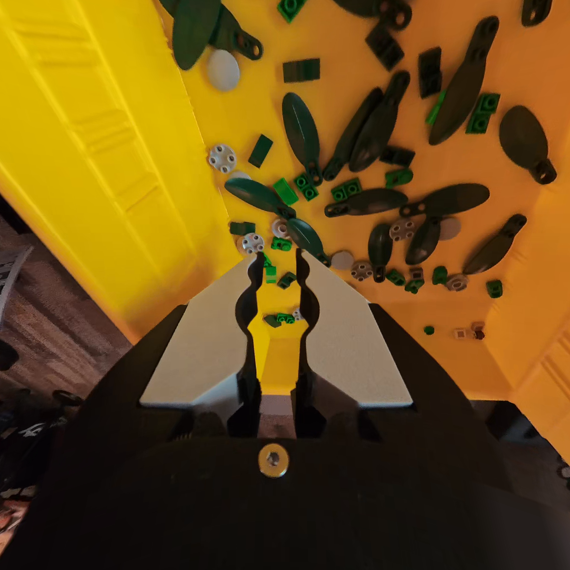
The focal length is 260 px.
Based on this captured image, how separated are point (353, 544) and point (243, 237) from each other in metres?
0.160

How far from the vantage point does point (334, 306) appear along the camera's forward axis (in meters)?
0.094

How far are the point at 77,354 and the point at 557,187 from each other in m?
2.324

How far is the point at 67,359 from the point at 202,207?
7.624ft

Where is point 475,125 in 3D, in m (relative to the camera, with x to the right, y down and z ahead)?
(0.091, -0.077, 0.125)

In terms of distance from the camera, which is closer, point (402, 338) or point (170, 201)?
point (402, 338)

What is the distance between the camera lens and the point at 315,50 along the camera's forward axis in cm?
11.6

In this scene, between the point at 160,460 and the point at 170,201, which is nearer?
the point at 160,460

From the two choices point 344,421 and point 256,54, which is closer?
point 344,421

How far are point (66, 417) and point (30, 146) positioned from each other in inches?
126.22

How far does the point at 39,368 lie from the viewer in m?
1.977

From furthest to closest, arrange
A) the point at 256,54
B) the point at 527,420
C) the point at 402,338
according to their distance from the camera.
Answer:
the point at 527,420 → the point at 256,54 → the point at 402,338

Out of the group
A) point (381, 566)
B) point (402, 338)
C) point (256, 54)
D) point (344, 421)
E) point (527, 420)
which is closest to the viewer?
point (381, 566)

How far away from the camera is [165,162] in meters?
0.118

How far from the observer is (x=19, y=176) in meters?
0.067

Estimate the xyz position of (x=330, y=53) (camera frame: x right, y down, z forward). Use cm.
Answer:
(2.0, -10.5, 11.6)

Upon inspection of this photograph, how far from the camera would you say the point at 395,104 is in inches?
4.83

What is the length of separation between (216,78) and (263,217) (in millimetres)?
77

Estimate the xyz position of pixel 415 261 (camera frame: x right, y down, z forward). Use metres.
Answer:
(0.088, -0.016, 0.179)

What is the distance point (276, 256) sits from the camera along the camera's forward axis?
0.194 m

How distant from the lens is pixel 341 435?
58 mm

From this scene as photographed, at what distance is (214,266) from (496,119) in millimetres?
165

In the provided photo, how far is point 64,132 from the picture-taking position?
0.077 metres
